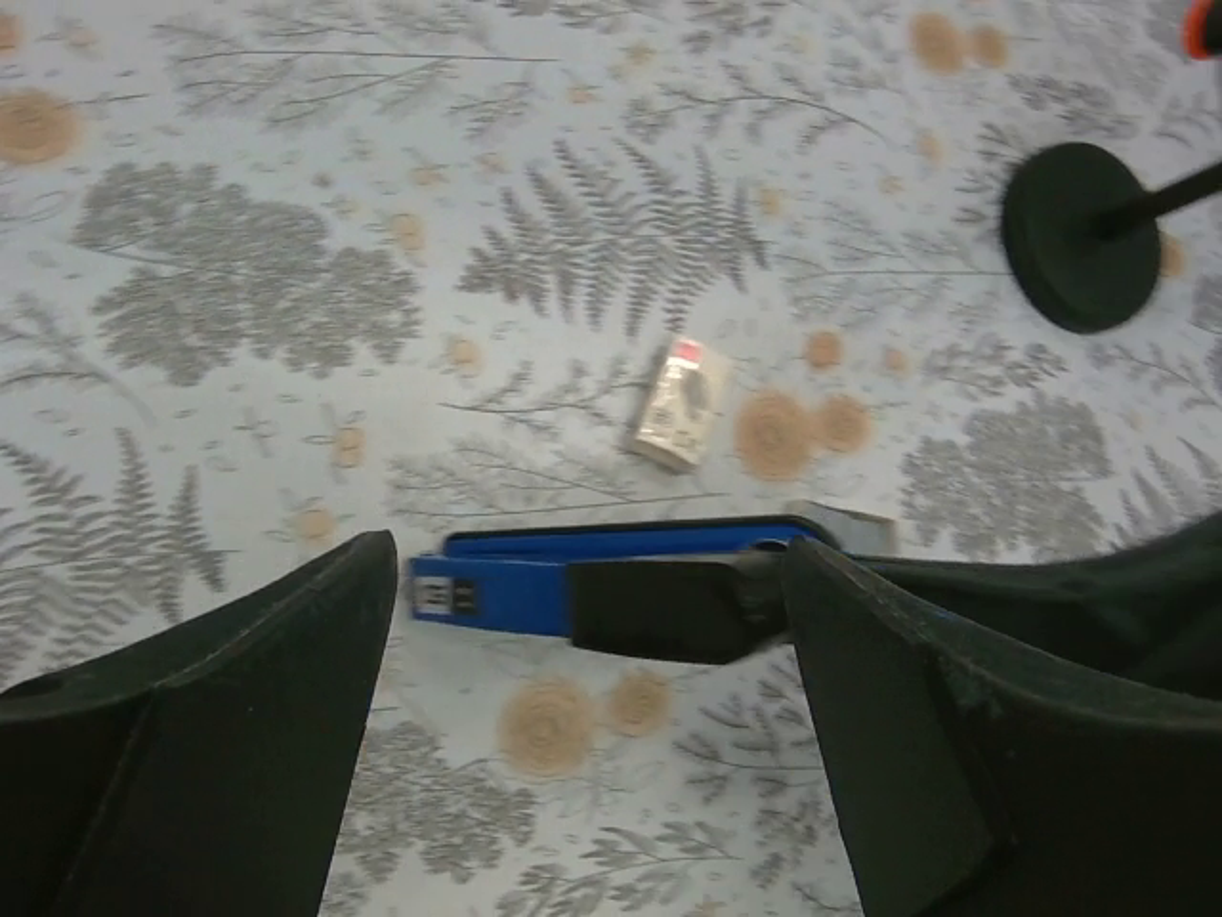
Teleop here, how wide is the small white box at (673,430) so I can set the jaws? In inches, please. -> 1.2 inches wide.
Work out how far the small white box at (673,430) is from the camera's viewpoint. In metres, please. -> Somewhere near 0.326 metres.
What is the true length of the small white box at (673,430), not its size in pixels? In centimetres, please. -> 5.6 centimetres, roughly.
